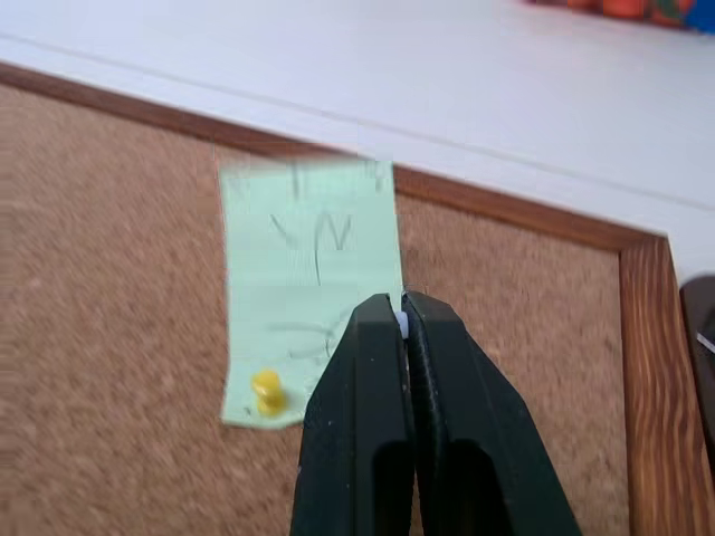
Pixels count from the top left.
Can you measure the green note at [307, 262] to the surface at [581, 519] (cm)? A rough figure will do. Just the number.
9
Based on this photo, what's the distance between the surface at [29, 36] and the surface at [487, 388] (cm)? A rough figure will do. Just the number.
39
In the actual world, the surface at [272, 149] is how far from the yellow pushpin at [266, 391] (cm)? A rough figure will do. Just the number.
13
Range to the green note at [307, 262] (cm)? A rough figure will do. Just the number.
12
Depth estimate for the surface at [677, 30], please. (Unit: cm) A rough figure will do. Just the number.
43
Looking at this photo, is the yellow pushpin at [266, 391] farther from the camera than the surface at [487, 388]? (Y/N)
Y.
